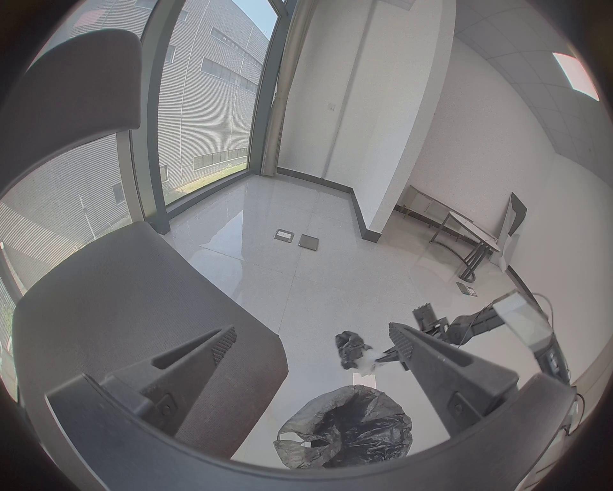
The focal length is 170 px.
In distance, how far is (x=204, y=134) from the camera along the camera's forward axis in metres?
1.004

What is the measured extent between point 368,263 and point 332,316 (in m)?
0.517

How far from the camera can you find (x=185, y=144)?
863 millimetres

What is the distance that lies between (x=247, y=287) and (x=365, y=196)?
1.383 m

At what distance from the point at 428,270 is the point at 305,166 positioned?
1.951 meters

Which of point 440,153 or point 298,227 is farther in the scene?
point 440,153

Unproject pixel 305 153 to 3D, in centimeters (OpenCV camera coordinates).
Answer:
(-1.3, -126.2, 206.7)

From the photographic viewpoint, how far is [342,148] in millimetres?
1961

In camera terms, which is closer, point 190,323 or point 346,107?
point 190,323

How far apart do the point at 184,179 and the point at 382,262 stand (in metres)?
1.554

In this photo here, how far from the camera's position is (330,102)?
163.5cm

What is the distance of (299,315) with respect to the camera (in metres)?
0.653

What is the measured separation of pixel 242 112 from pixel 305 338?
201.6 centimetres

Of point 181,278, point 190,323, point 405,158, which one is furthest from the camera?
point 405,158

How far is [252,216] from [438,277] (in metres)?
1.566

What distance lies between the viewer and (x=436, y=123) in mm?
1470

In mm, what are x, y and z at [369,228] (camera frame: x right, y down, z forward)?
(497, -145, 1247)

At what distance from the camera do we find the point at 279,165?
2.196m

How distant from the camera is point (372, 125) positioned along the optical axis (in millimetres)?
1708

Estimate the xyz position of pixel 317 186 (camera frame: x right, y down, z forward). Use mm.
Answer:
(150, -812, 2148)

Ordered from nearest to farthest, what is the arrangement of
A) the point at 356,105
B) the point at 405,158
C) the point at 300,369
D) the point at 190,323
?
the point at 190,323 → the point at 300,369 → the point at 405,158 → the point at 356,105

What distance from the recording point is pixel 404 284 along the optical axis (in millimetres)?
969
